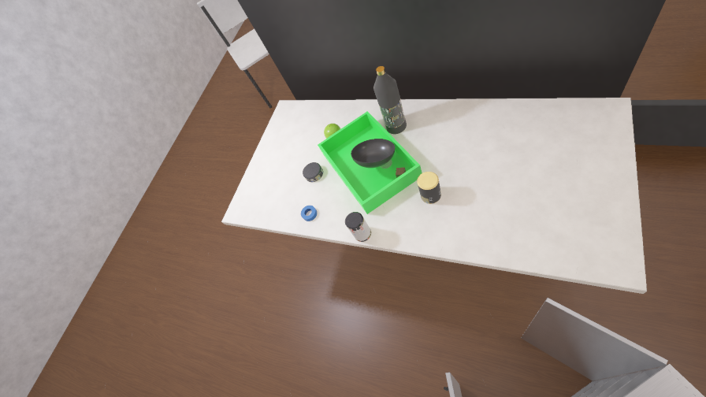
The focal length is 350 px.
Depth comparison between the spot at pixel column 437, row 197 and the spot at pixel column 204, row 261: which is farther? the spot at pixel column 204, row 261
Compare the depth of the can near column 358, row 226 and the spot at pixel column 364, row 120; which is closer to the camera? the can near column 358, row 226
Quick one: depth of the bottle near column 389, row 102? 1.33m
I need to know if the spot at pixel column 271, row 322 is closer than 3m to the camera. yep
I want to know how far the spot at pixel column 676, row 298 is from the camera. 1.60m
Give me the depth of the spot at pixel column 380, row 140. 1.41m
